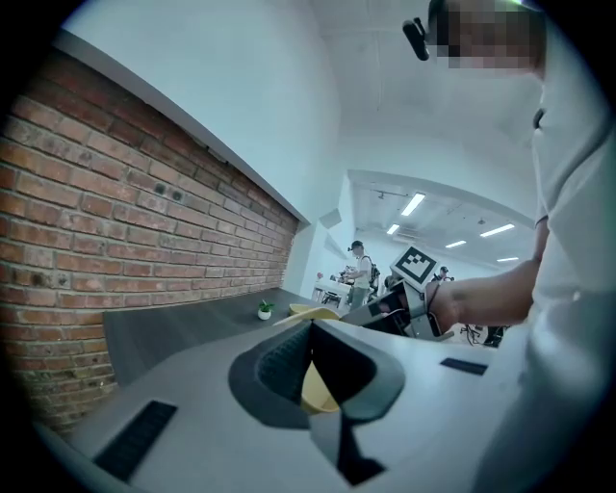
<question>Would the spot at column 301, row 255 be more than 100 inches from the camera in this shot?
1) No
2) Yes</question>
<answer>1)</answer>
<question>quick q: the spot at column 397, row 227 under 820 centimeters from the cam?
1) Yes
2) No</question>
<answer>1)</answer>
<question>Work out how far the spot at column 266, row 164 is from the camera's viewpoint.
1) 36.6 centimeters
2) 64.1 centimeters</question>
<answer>2)</answer>
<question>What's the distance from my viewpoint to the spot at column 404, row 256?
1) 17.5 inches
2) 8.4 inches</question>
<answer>2)</answer>
